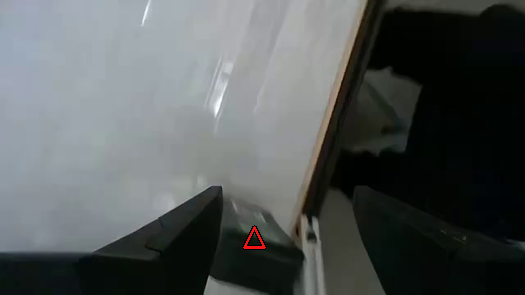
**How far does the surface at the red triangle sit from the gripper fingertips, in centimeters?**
6.7 cm.

